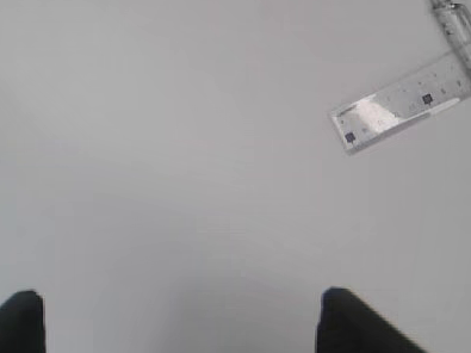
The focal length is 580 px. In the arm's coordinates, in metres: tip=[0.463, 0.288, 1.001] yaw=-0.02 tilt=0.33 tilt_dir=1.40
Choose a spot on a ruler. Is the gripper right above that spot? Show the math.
Ruler: pixel (432, 92)
Where the gripper would land: (156, 214)
Error right in the image ≈ 0.164 m
Error up in the image ≈ 0.074 m
Image right, in the arm's axes = (cos(yaw), sin(yaw)) = (cos(-0.02), sin(-0.02)) = (1.000, -0.020)
Image up, in the arm's axes = (-sin(yaw), cos(yaw)) = (0.020, 1.000)
Move = error right × image right + error up × image up = 0.164 × (1.000, -0.020) + 0.074 × (0.020, 1.000) = (0.165, 0.071) m
Target = tip + move = (0.463, 0.288) + (0.165, 0.071) = (0.628, 0.359) m
Length of the move = √(0.165² + 0.071²) = 0.180 m
Lined up (within 0.02 m)? 0.180 ≥ 0.02, so no
